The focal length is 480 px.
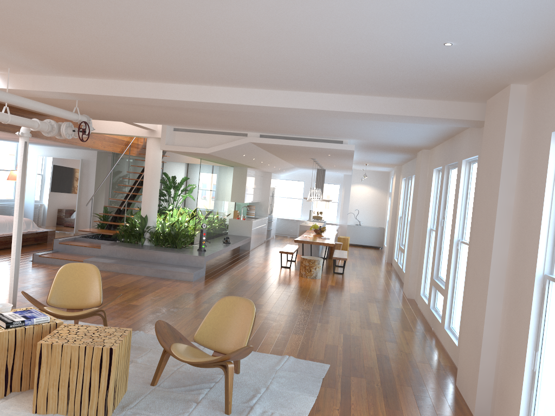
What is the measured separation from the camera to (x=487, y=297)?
13.2 ft

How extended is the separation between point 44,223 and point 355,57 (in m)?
12.3

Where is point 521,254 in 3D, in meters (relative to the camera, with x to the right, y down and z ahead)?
(1.87, 0.36, 3.68)

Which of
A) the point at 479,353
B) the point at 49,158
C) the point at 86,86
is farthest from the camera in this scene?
the point at 49,158

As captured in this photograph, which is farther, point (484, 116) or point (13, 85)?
point (13, 85)

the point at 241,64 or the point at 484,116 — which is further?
the point at 484,116

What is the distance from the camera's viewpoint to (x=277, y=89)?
5.03 m

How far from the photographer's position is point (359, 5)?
2.61 m

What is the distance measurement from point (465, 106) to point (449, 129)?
1301 mm

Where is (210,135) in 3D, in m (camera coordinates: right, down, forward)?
(-1.20, -1.29, 8.56)

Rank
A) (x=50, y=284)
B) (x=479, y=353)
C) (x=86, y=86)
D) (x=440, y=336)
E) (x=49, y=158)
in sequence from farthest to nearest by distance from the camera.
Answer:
(x=49, y=158), (x=50, y=284), (x=440, y=336), (x=86, y=86), (x=479, y=353)

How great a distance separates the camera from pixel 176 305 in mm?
6769

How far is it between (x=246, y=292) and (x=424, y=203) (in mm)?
3545

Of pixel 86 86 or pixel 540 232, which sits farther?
pixel 86 86

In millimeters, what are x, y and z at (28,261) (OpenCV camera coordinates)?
(-4614, 989, 8905)

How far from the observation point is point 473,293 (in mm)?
4447

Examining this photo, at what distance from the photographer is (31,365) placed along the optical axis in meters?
3.76

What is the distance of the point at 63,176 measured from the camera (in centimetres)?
1345

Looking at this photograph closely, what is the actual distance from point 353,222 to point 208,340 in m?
13.5

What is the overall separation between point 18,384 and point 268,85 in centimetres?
343

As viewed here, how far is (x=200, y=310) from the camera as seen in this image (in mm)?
6628

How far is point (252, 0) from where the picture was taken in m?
2.69

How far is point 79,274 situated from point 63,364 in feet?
6.66
